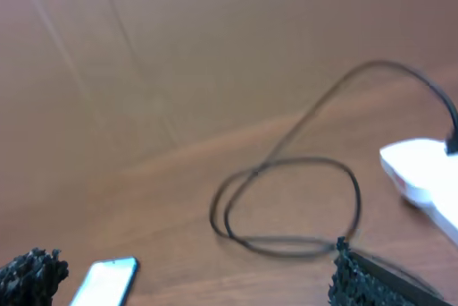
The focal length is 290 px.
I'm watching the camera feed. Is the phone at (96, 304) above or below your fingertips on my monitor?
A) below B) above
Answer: A) below
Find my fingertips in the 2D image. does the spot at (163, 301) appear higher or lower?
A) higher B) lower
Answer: B) lower
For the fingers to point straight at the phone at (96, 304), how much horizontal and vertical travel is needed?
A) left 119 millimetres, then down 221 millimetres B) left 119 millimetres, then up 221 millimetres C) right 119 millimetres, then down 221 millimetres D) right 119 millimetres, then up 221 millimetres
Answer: A) left 119 millimetres, then down 221 millimetres
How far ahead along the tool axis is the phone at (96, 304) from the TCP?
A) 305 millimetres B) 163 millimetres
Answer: B) 163 millimetres
